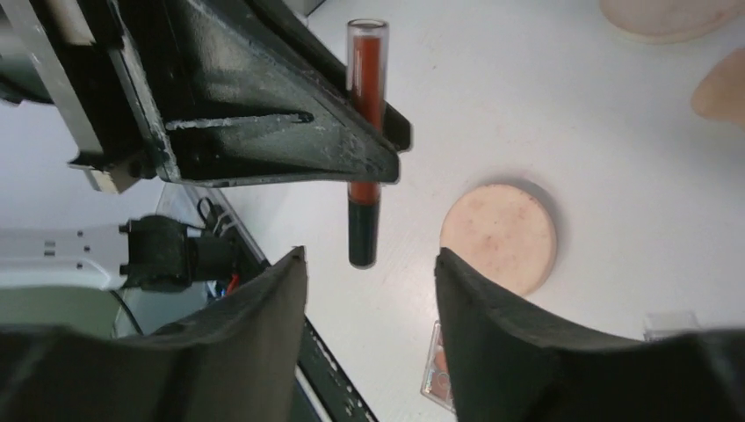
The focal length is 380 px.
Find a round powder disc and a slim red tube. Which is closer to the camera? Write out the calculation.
Round powder disc: pixel (497, 233), depth ≈ 28.2 cm
Slim red tube: pixel (365, 31), depth ≈ 11.6 cm
Compare the depths: 11.6 < 28.2
Answer: slim red tube
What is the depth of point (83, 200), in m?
0.671
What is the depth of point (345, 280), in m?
0.401
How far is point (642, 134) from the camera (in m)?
0.236
